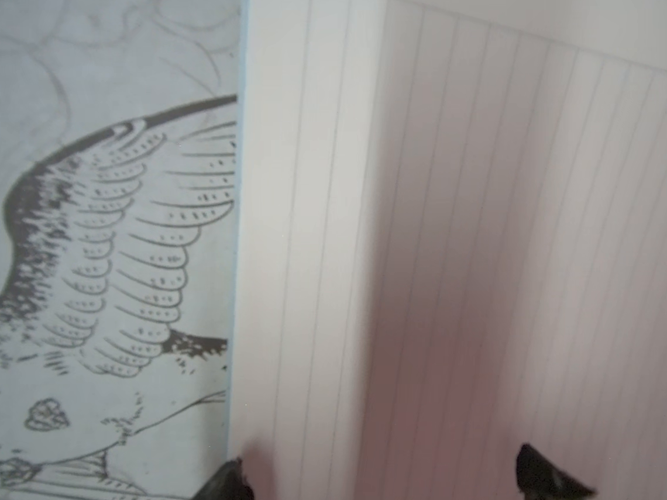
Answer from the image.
Operator: What is the Euclidean distance from the gripper fingertips to the notebook? Use cm. Digits only.
Robot: 9.4
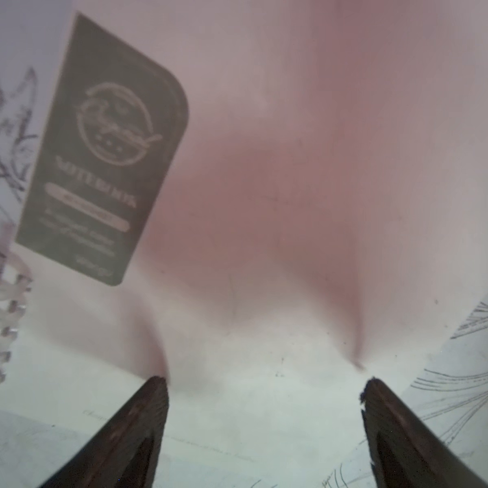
Operator: What is the Euclidean distance from the gripper fingertips to the leaf at <12, 119>? Use cm. Digits only.
Robot: 10.9
